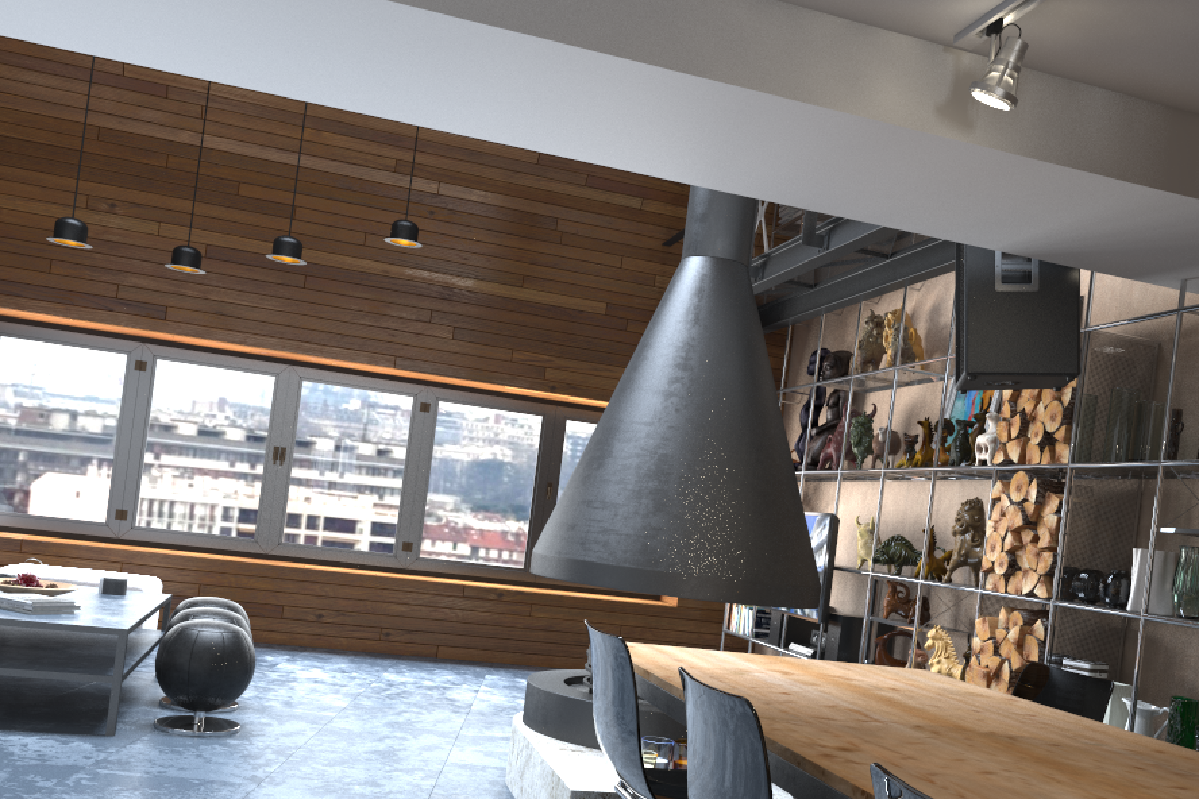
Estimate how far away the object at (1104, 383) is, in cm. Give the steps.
Edges: (1072, 382), (1144, 383)
Physical span ≈ 30.3 cm
Span in pixels = √((1144 − 1072)² + (383 − 382)²) = 72 px
Focal length ≈ 1200 px
Distance from the camera = focal length × physical span ÷ span in pixels = 1200 × 30.3 ÷ 72 = 505.0 cm
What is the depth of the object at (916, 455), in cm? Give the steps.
Edges: (895, 464), (933, 464)
Physical span ≈ 20.4 cm
Span in pixels = 933 − 895 = 38 px
Distance from the camera = focal length × physical span ÷ span in pixels = 1200 × 20.4 ÷ 38 = 644.2 cm
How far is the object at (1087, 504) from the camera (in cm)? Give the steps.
Edges: (1044, 505), (1118, 501)
Physical span ≈ 31.6 cm
Span in pixels = √((1118 − 1044)² + (505 − 501)²) = 74 px
Distance from the camera = focal length × physical span ÷ span in pixels = 1200 × 31.6 ÷ 74 = 512.4 cm
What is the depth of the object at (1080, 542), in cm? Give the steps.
Edges: (1038, 544), (1122, 540)
Physical span ≈ 35.8 cm
Span in pixels = √((1122 − 1038)² + (544 − 540)²) = 84 px
Distance from the camera = focal length × physical span ÷ span in pixels = 1200 × 35.8 ÷ 84 = 511.4 cm
